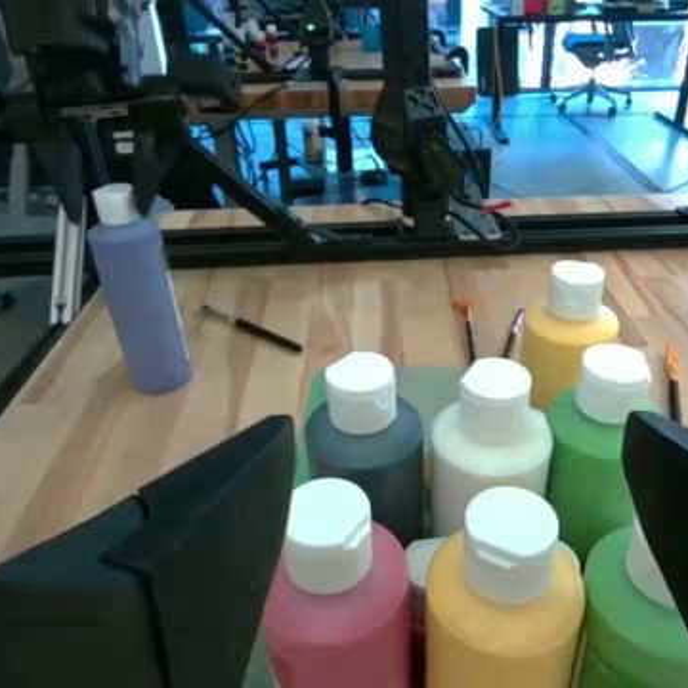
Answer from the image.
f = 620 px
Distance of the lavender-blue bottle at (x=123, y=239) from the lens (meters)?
around 0.432 m
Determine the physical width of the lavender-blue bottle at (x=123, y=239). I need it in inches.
around 1.9 in
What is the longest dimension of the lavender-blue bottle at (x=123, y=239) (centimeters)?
around 16.4 cm
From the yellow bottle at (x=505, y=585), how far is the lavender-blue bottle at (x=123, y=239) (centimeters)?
around 37.1 cm
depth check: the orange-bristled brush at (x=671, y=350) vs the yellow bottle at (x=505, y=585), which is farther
the orange-bristled brush
